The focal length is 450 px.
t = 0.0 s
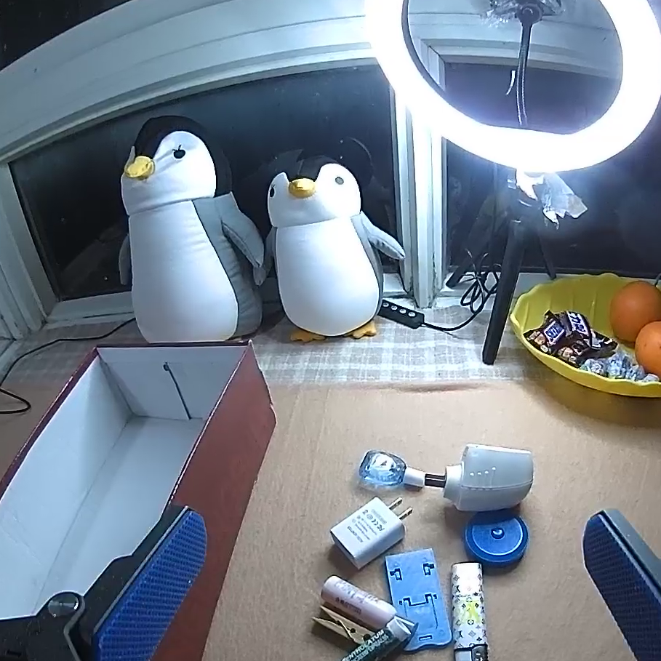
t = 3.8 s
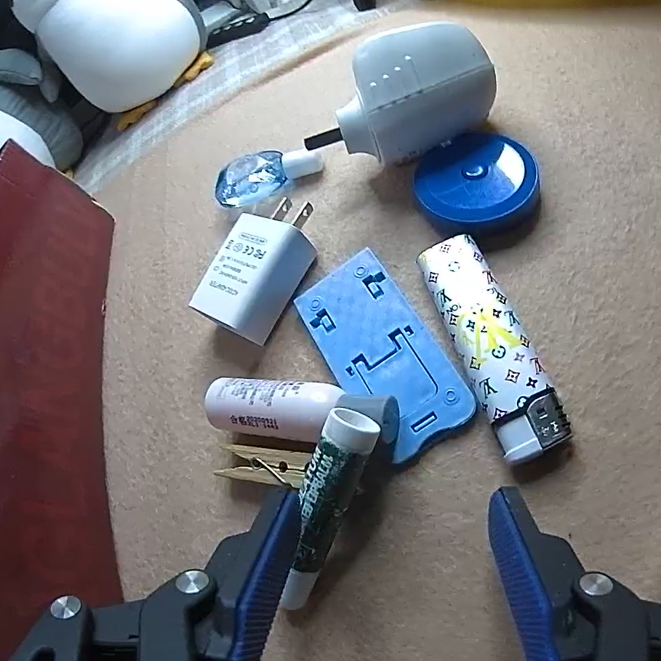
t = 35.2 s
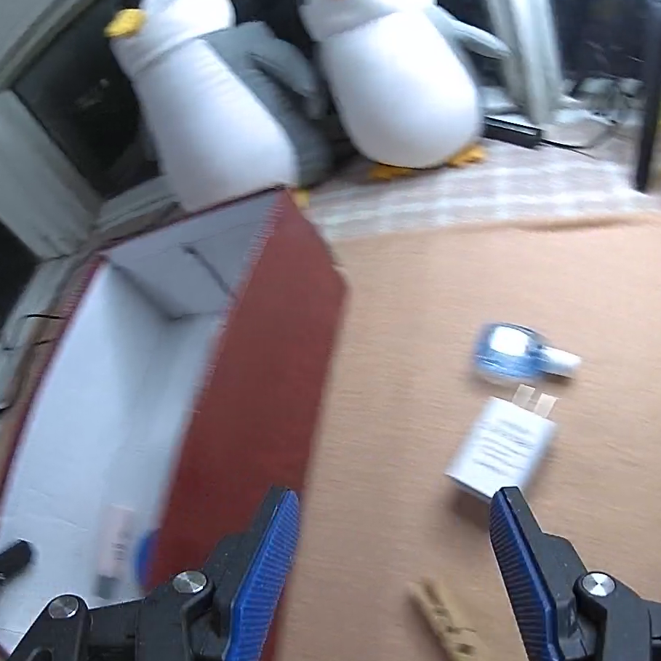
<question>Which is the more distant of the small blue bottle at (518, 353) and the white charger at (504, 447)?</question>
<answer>the small blue bottle</answer>
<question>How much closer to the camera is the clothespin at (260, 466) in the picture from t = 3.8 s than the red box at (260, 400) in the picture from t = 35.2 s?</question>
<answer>6.4 cm</answer>
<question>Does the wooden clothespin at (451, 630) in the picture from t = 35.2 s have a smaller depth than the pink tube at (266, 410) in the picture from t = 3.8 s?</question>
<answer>no</answer>
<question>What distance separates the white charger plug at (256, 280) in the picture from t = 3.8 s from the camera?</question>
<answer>16.3 cm</answer>
